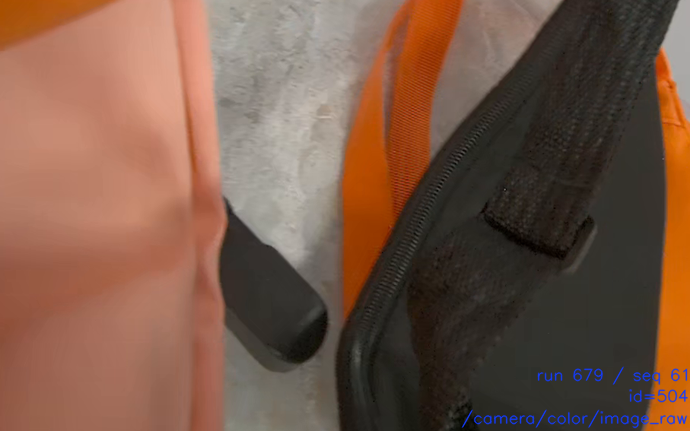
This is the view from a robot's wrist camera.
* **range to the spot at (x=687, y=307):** 28cm
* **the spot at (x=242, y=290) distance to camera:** 21cm
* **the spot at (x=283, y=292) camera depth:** 21cm
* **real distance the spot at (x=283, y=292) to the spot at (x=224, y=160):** 6cm
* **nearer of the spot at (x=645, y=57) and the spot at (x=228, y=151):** the spot at (x=645, y=57)
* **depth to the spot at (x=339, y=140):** 25cm
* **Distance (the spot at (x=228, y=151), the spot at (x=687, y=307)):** 27cm
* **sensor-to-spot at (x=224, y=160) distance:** 23cm
